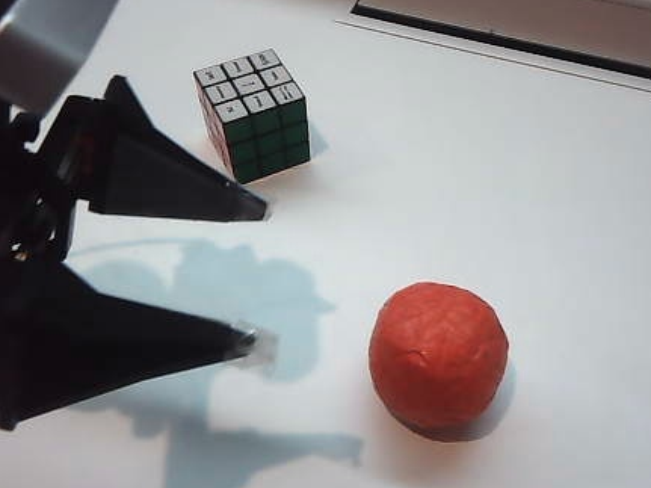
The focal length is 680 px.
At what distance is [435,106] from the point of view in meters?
0.519

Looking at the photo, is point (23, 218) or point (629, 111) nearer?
point (23, 218)

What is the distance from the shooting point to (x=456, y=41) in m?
0.564

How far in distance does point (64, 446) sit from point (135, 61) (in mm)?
318

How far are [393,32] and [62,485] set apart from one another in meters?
0.415

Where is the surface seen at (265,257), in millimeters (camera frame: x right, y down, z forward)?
(-38, 9, 440)

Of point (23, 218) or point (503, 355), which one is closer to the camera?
point (23, 218)

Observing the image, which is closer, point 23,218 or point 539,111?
point 23,218

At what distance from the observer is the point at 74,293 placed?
225mm

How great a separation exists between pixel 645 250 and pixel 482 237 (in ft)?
0.341

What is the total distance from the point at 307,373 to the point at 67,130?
0.598 feet

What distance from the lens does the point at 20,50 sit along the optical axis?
189 millimetres

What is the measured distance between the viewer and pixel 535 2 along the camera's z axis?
592 mm

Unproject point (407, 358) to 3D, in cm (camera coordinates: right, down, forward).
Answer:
(3.9, 5.5, 32.3)

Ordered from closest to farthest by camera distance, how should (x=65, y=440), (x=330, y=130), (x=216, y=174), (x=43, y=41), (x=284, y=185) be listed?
(x=43, y=41)
(x=216, y=174)
(x=65, y=440)
(x=284, y=185)
(x=330, y=130)

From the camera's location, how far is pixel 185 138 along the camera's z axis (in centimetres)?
50.9

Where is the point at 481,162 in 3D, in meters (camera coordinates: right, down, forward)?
(0.110, -0.058, 0.482)

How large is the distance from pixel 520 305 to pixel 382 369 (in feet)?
0.385

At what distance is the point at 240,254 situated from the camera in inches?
17.43

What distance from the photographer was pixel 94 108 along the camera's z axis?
28.7cm

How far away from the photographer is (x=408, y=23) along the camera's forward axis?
0.581 m

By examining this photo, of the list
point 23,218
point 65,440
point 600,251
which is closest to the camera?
point 23,218

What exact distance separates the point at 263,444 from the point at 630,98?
0.374 metres
